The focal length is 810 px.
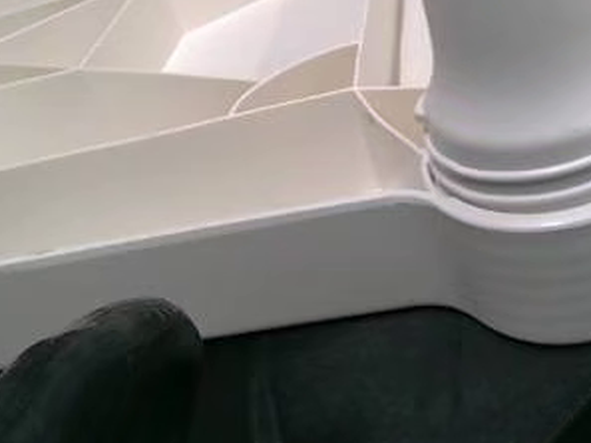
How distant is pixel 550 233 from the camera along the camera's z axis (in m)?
0.14

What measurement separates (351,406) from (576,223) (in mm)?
60

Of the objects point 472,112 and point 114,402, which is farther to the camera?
point 472,112

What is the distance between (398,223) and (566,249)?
0.116 feet

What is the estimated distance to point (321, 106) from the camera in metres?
0.18

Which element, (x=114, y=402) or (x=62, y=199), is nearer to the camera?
(x=114, y=402)

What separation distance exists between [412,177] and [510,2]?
0.166ft

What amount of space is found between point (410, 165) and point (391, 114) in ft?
0.05

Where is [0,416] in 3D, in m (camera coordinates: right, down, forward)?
(-0.026, 0.017, 0.074)

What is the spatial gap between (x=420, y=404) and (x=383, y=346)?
19 mm

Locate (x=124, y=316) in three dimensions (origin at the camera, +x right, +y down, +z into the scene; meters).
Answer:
(-0.020, 0.011, 0.096)

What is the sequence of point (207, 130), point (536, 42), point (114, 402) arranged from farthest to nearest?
point (207, 130) > point (536, 42) > point (114, 402)

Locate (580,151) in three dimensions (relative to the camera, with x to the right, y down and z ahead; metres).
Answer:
(0.049, -0.012, 0.136)

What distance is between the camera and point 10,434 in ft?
0.23

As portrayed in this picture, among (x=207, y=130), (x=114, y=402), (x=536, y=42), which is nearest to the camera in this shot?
(x=114, y=402)

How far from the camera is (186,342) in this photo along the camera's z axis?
101 mm

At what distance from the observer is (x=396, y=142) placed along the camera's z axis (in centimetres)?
17.4

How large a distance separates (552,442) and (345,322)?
57 mm

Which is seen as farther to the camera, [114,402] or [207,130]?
[207,130]

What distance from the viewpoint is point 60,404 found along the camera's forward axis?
0.07 meters

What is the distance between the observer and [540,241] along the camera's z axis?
0.467ft

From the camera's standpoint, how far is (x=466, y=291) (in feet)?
0.55

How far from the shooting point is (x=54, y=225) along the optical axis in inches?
8.16
